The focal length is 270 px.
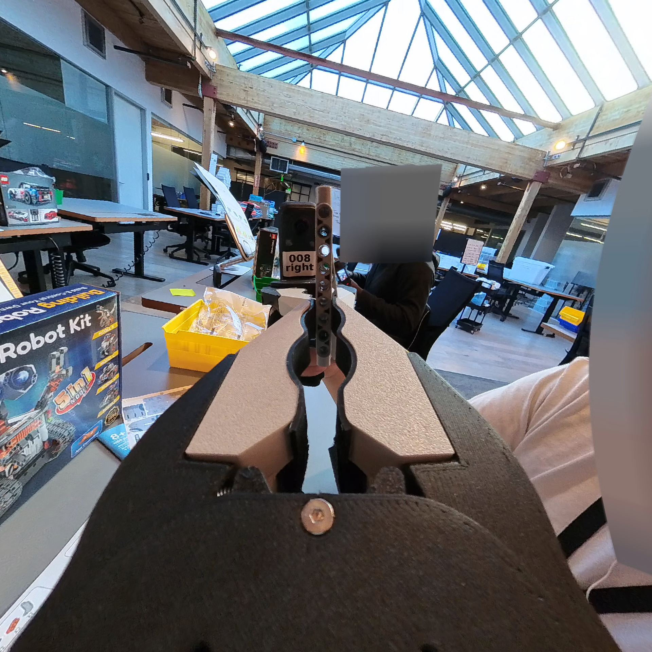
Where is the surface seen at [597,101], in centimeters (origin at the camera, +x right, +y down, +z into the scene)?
(462.2, -382.5, 465.7)

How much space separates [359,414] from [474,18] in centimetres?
725.1

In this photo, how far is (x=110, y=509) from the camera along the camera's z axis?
55 mm

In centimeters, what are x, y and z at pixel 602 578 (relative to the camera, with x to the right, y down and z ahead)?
(23.1, 21.0, 22.8)

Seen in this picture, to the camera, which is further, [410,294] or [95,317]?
[410,294]

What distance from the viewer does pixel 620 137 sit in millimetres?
4182

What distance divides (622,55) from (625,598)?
6.832m

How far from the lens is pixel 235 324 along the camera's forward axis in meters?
0.688

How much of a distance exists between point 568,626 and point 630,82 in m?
7.262

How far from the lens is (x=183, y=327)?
0.669 meters

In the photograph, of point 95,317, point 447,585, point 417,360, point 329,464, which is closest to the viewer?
point 447,585

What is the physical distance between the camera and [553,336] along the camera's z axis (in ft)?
15.986

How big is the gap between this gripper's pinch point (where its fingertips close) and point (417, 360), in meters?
0.073

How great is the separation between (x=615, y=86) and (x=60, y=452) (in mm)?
7479

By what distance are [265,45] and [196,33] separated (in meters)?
1.150

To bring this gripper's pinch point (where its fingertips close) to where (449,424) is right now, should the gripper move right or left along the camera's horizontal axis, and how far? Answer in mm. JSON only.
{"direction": "right", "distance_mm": 32}

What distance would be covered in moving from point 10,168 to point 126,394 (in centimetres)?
294.8

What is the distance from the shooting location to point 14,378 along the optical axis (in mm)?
273

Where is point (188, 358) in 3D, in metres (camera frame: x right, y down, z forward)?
(-0.308, 0.072, 0.612)

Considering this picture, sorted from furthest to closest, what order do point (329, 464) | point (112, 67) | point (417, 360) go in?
1. point (112, 67)
2. point (329, 464)
3. point (417, 360)

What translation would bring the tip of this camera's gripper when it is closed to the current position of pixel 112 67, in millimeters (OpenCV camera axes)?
(-3628, -4376, 4491)

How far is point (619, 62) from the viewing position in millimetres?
4055

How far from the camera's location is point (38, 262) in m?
1.913

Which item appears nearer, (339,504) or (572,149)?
(339,504)

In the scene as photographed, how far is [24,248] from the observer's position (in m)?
1.562

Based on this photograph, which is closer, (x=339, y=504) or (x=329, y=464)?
(x=339, y=504)

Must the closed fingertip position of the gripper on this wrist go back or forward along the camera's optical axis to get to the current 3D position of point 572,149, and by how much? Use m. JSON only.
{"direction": "forward", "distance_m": 4.745}
